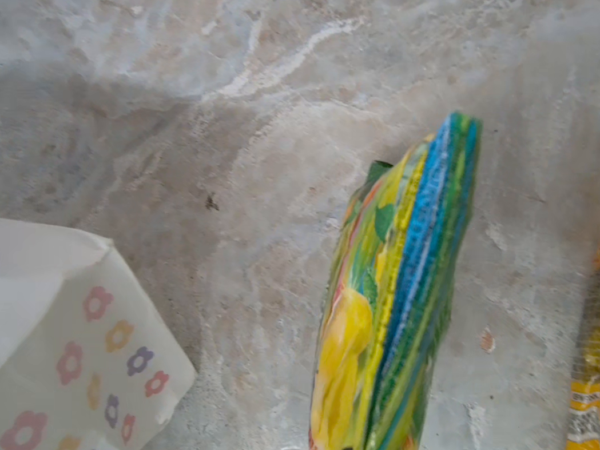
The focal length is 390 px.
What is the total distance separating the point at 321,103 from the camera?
9.00 inches

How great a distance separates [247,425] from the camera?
22.7cm

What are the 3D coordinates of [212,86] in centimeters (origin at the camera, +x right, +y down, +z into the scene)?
(-5.1, -7.9, 25.5)

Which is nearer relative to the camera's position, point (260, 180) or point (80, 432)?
point (80, 432)

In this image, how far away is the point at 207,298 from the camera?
24.4 centimetres

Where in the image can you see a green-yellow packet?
(404, 295)

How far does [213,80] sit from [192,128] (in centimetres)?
3.1

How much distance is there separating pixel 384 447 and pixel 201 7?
265 millimetres

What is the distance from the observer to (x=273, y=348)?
22.6cm

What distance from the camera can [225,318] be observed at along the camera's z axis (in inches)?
9.40

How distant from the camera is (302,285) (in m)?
0.22

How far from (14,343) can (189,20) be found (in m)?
0.20

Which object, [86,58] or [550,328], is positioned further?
[86,58]

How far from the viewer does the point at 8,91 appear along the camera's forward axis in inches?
12.33

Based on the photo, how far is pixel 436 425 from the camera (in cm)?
18.9

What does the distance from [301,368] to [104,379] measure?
0.09 m

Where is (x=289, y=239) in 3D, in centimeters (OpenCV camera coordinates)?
(-0.5, 0.9, 22.8)

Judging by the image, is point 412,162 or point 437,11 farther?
point 437,11
